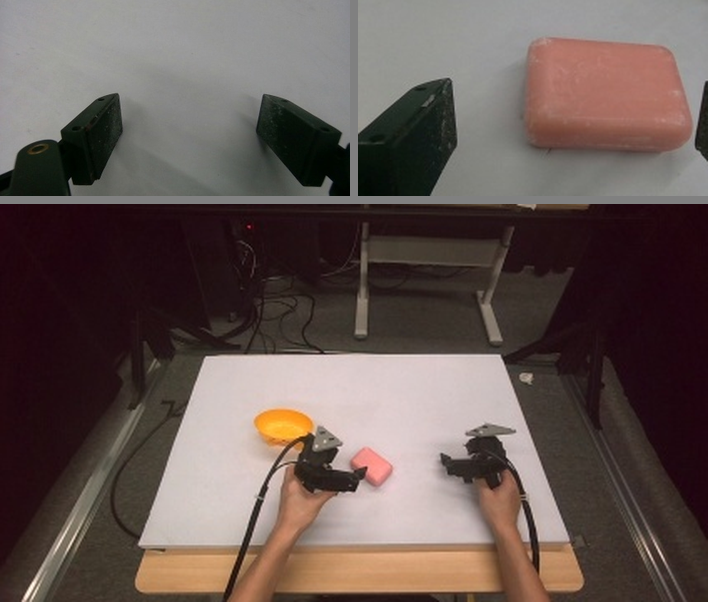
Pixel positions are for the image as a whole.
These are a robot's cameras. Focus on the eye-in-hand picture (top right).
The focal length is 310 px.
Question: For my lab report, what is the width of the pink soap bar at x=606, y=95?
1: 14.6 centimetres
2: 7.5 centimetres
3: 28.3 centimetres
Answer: 2

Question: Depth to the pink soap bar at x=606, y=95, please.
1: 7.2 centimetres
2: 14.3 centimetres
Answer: 2

